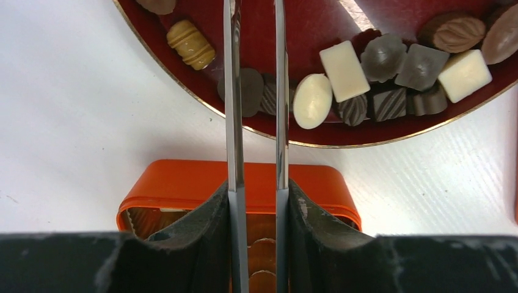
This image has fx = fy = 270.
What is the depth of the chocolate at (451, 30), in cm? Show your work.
Real size ≈ 3.4 cm
Edge pixels: (427, 22), (479, 41)
Size in the image = sqrt((479 - 427)^2 + (41 - 22)^2) = 55 px
Distance = focal length * real size / size in the image = 270 * 3.4 / 55 = 16.7 cm
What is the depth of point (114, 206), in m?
0.262
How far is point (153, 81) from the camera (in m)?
0.201
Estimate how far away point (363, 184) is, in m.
0.245
